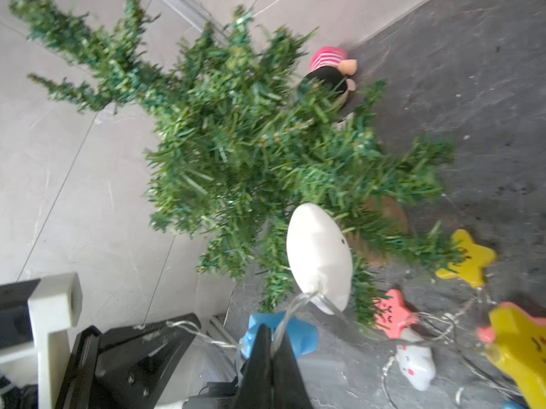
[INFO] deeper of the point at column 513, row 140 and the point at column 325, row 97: The point at column 513, row 140
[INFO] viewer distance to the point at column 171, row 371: 21.4 centimeters
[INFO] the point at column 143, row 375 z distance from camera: 20.3 centimeters
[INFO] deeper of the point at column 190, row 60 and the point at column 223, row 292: The point at column 223, row 292
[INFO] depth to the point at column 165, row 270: 59.7 centimeters
